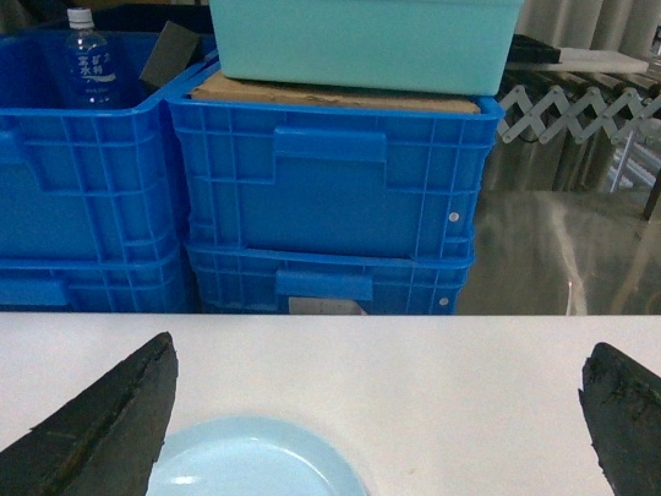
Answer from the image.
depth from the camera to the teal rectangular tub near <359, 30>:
18.8 inches.
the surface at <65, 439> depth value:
2.7 inches.
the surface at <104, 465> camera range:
2.9 inches.
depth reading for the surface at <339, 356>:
18.3 inches.
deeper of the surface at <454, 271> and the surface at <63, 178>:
The surface at <454, 271>.
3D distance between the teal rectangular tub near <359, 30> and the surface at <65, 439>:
18.8 inches.
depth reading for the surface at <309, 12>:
18.7 inches.
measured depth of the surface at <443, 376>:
17.6 inches.
